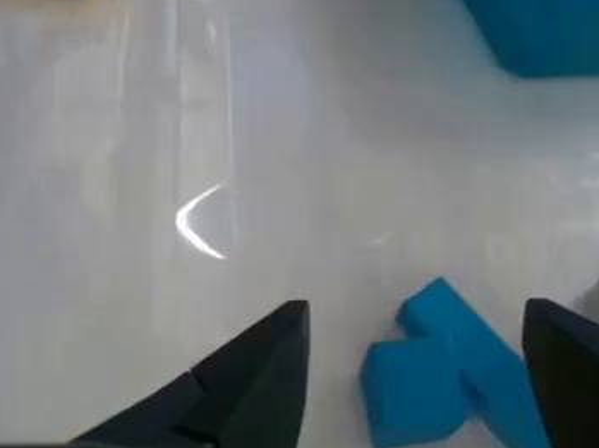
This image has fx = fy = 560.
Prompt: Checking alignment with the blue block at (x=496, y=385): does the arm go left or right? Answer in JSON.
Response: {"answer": "right"}

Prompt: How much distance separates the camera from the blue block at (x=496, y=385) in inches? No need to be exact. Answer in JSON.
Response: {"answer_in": 8}

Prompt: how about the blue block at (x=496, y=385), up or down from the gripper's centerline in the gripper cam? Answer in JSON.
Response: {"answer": "down"}

